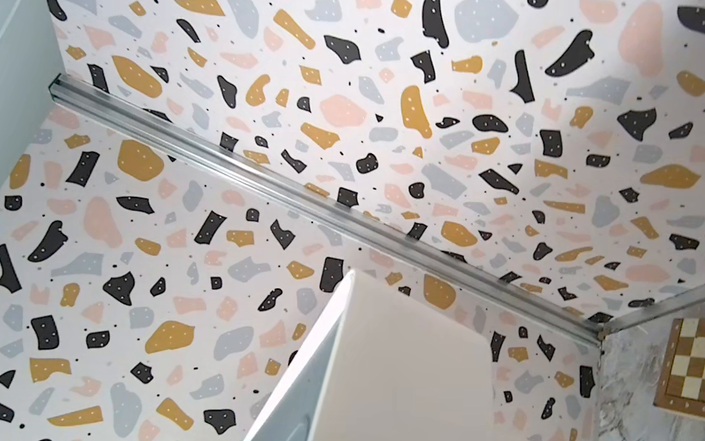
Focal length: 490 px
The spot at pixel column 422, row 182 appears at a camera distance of 70.0 centimeters.
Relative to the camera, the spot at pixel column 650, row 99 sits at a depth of 46.8 centimeters.
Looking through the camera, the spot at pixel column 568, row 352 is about 83.9 centimeters away.
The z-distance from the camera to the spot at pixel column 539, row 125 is 54.7 centimeters.
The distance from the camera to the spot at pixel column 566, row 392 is 80.8 centimeters.
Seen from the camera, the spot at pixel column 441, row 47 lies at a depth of 52.1 centimeters.
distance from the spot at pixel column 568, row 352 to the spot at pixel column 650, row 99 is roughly 51.5 centimeters
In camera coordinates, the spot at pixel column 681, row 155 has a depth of 50.2 centimeters.
